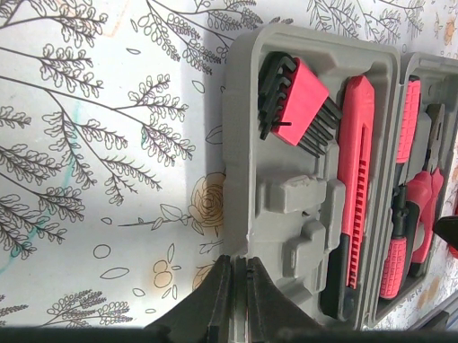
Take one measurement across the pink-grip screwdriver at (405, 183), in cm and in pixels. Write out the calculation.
Real span ≈ 16.8 cm
Edges: (392, 297), (418, 79)
Span in the image = √((418 - 392)² + (297 - 79)²) = 220 px
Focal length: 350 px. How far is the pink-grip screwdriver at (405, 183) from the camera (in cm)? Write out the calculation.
Depth = focal length × real span / span in the image = 350 × 16.8 / 220 = 26.7 cm
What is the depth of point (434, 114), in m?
0.273
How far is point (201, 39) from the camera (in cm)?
13.5
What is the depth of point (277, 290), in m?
0.104
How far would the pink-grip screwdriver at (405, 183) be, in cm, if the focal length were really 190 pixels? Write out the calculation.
Depth = focal length × real span / span in the image = 190 × 16.8 / 220 = 14.5 cm
